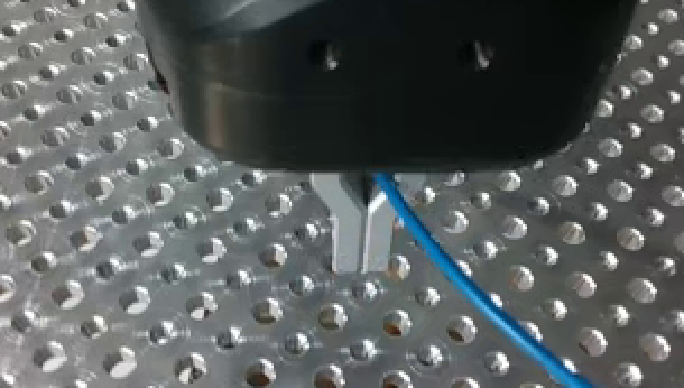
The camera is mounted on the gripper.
| the spot at pixel 633,95 depth value | 27.9 cm |
| estimated depth of the spot at pixel 182,382 | 19.2 cm |
| the spot at pixel 43,90 camera distance | 24.8 cm |
| measured distance the spot at pixel 633,95 to the spot at pixel 676,328 | 10.1 cm |
| the spot at pixel 467,270 distance to camera | 22.3 cm |
| camera-to-spot at pixel 602,297 distance | 22.3 cm |
| viewer distance to the spot at pixel 142,227 | 22.0 cm |
